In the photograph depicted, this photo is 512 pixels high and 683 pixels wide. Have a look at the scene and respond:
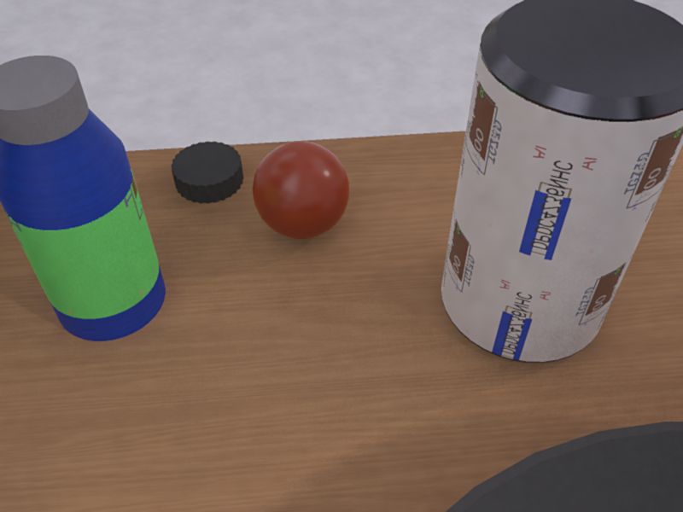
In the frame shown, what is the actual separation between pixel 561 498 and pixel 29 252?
0.19 m

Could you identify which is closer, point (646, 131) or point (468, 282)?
point (646, 131)

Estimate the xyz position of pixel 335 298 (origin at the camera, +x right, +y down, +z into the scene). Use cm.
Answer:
(-0.3, 1.8, 29.5)

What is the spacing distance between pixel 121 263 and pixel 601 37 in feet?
0.58

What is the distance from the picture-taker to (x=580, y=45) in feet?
0.66

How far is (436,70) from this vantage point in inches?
64.65

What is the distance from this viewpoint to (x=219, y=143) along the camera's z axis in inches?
13.68

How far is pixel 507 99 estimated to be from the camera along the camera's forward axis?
19.7cm

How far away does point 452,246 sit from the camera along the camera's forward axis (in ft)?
0.86

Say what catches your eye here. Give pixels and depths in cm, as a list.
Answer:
- ball (300, 189): 28.8 cm
- cap (207, 171): 33.3 cm

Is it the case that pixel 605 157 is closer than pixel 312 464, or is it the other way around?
pixel 605 157

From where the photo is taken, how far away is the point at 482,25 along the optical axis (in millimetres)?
1781

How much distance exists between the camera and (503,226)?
226 millimetres

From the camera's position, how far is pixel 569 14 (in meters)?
0.21

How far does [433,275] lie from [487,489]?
0.411 feet

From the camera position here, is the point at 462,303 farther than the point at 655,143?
Yes

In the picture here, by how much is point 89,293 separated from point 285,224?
0.274ft

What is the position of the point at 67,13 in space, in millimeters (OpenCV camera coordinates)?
(-716, -635, 1829)
